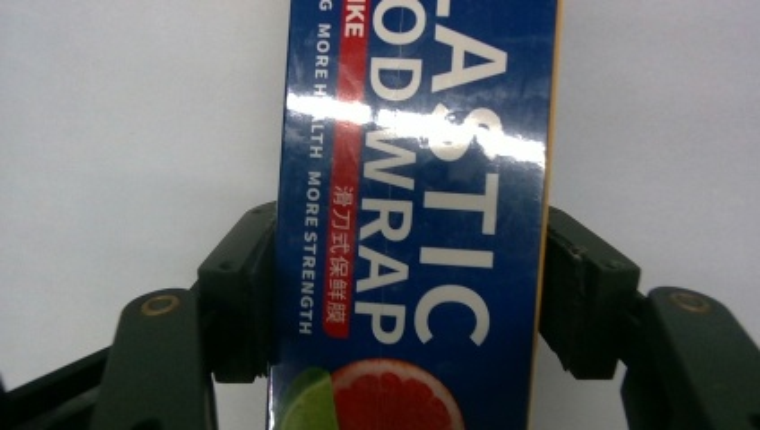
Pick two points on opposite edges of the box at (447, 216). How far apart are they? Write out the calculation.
Physical span ≈ 4.9 cm
Opposite edges: (278, 206), (546, 222)
Span in the image = sqrt((546 - 278)^2 + (222 - 206)^2) = 268 px
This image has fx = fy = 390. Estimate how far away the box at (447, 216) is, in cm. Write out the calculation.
Distance from the camera = focal length * physical span / span in the image = 390 * 4.9 / 268 = 7.1 cm
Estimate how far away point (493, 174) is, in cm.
7.1
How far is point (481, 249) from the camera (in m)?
0.071
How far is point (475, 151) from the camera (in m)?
0.071
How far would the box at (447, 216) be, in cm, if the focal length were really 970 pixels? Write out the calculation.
Distance from the camera = focal length * physical span / span in the image = 970 * 4.9 / 268 = 17.7 cm
